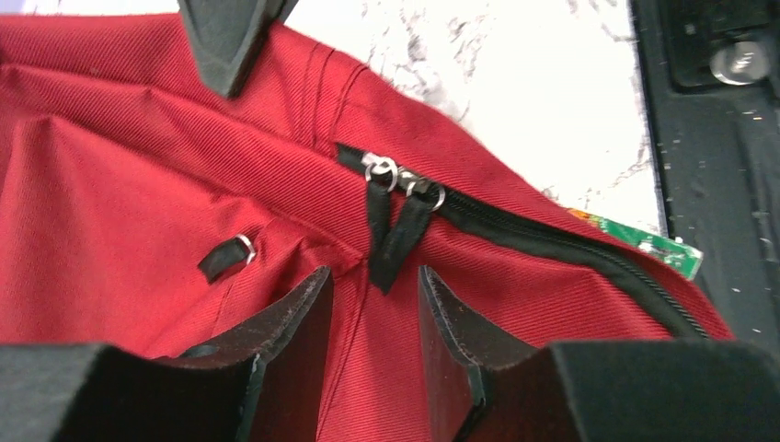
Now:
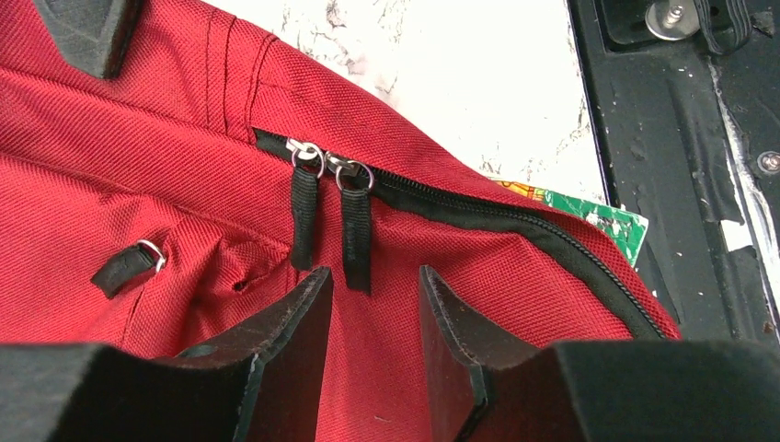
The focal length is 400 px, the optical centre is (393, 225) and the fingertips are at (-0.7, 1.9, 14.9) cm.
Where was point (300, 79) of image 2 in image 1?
[382, 103]
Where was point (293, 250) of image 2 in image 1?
[367, 257]
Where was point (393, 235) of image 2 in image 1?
[457, 254]
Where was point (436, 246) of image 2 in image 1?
[501, 269]
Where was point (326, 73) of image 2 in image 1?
[405, 99]
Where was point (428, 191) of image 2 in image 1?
[492, 211]
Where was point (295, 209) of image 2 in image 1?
[370, 220]
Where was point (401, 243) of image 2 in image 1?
[465, 263]
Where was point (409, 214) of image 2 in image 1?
[476, 237]
